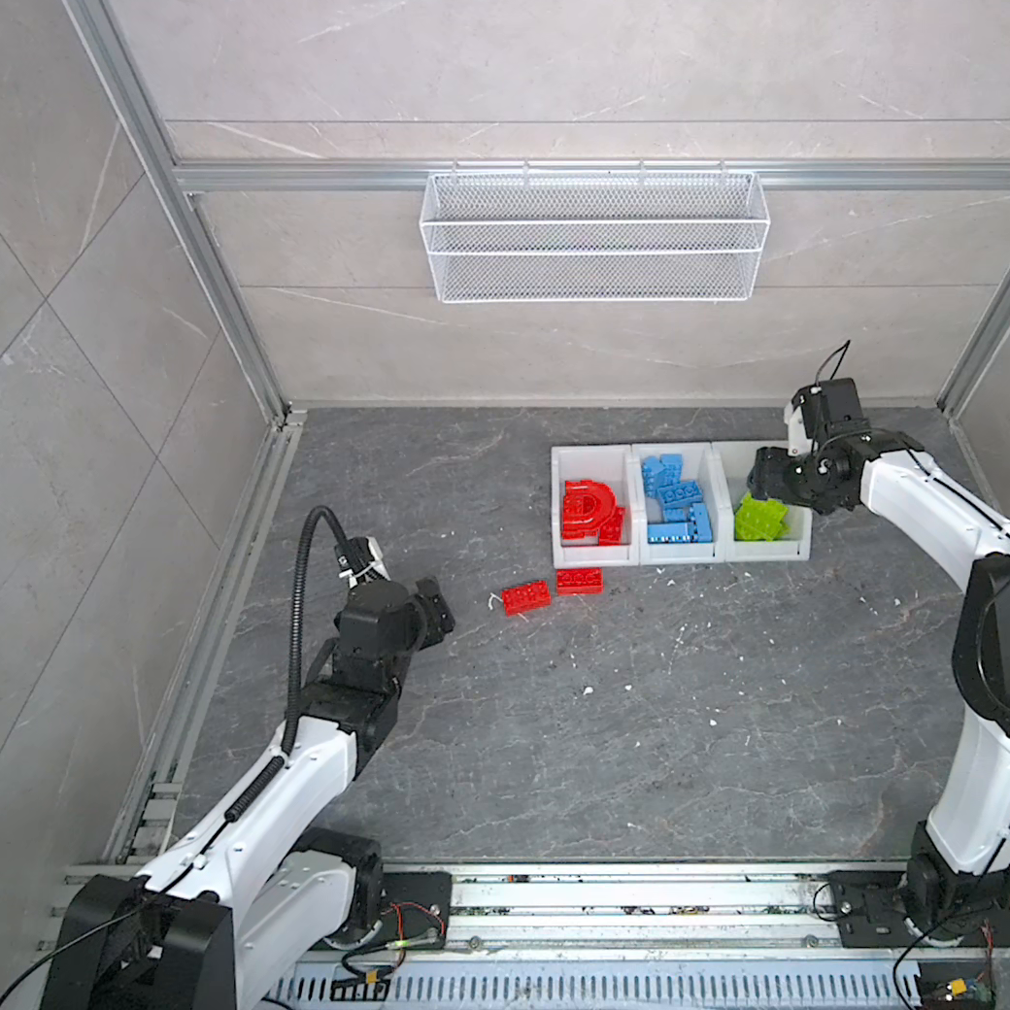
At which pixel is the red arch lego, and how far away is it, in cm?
(590, 510), 103.5 cm
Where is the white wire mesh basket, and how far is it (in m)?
(540, 227), 0.925 m
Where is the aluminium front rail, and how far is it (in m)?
(518, 936), 0.743 m
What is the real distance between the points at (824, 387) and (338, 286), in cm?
73.6
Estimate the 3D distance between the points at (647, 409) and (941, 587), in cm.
52.9
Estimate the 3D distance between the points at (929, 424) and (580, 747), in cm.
82.4
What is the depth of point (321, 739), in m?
0.580
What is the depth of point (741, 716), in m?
0.892
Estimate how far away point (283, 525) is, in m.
1.076
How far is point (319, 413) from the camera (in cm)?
123.0
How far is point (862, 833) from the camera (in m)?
0.807
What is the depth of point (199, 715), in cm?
90.7
